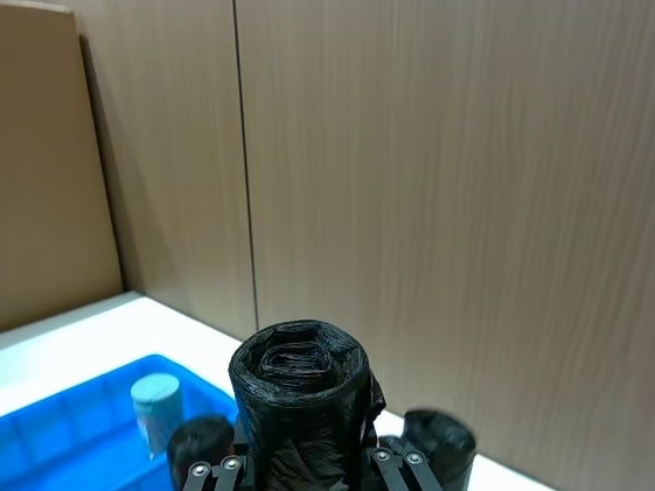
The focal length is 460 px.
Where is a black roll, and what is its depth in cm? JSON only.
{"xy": [309, 397], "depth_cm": 12.2}
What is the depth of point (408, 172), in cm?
45.3
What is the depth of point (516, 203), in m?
0.391
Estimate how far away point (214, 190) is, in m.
0.672
